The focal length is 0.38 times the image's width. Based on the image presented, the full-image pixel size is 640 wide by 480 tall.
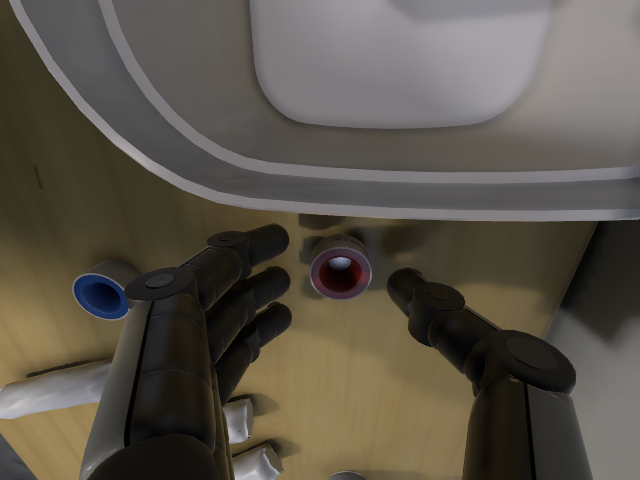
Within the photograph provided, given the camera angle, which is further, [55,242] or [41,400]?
[41,400]

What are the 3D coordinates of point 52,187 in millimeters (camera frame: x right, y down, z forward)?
(-145, -28, 141)

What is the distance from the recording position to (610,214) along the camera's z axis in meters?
0.05

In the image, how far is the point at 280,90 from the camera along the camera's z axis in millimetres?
116

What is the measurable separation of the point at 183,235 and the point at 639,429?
0.809 ft

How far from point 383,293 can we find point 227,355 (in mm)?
94

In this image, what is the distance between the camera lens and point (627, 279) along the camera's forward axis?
128mm

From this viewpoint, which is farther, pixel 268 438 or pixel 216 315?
pixel 268 438

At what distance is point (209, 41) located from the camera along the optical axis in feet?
0.26

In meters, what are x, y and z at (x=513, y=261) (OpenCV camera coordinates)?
(0.110, 0.012, 0.148)

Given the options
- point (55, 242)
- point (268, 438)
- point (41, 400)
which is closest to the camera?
point (55, 242)

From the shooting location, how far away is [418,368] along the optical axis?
185mm

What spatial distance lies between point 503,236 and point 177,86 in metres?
0.16

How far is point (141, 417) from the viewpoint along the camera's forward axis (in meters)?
0.04

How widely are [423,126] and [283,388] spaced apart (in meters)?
0.20

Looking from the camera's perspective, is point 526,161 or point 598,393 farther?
point 598,393

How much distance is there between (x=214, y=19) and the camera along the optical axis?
82 mm

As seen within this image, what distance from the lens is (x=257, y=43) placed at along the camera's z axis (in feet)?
0.36

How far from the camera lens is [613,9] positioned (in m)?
0.08

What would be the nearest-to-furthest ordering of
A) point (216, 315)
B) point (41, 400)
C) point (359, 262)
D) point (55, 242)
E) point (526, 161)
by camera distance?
point (526, 161), point (216, 315), point (359, 262), point (55, 242), point (41, 400)

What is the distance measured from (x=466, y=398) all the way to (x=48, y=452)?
0.38 meters

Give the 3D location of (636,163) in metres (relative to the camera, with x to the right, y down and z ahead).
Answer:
(0.069, -0.017, 0.057)

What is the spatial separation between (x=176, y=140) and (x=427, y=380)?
0.21 m
